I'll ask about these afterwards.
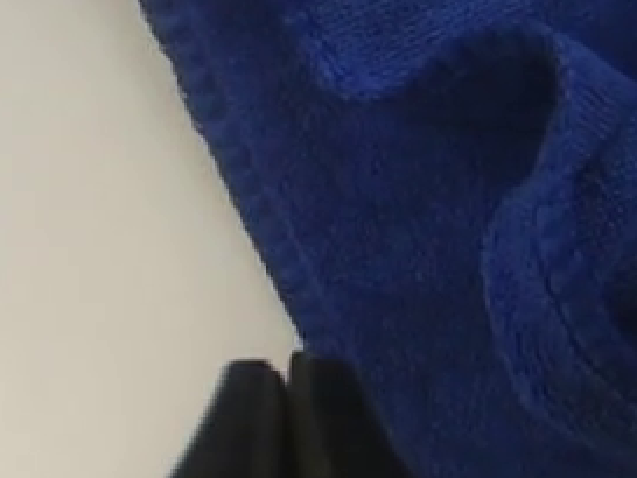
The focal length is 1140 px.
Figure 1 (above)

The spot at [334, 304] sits 17.3 centimeters from the camera.
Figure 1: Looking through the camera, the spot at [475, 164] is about 17.4 centimeters away.
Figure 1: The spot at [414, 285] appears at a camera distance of 17.3 centimeters.
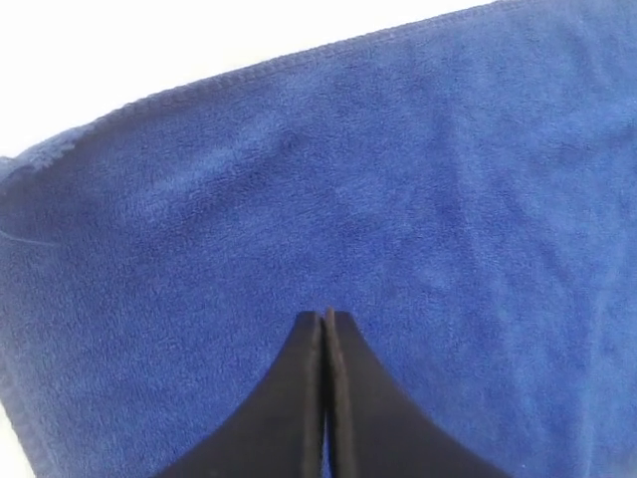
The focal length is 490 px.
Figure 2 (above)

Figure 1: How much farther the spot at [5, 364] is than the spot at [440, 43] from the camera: 2.8 centimeters.
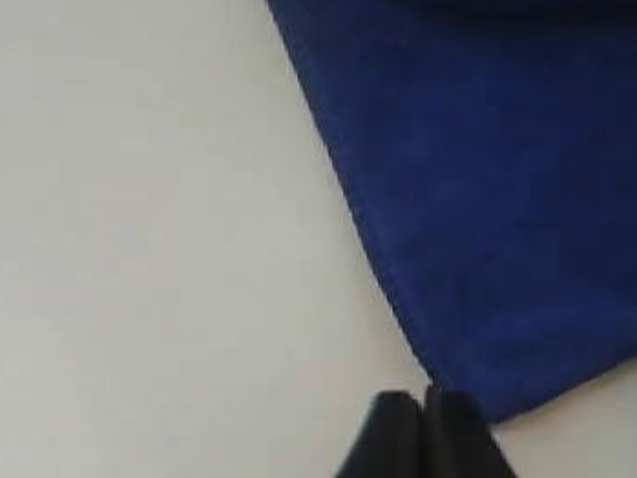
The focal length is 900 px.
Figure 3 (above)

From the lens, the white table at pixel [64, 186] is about 30.3 centimeters away.
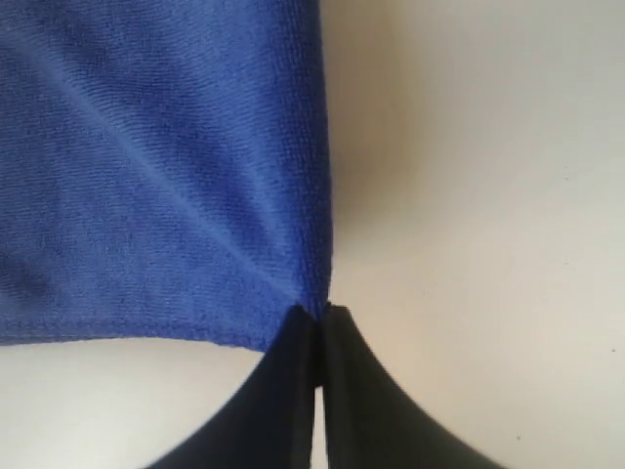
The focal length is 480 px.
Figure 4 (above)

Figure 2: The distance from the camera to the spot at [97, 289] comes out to 17.4 centimeters.
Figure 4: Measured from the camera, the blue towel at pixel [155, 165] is 16.0 centimeters away.
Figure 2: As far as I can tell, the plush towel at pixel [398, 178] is 22.4 centimeters from the camera.
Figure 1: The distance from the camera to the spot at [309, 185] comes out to 17.1 centimeters.
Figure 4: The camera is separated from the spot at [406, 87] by 16.2 centimeters.
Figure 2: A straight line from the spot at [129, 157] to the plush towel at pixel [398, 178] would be 11.5 centimeters long.
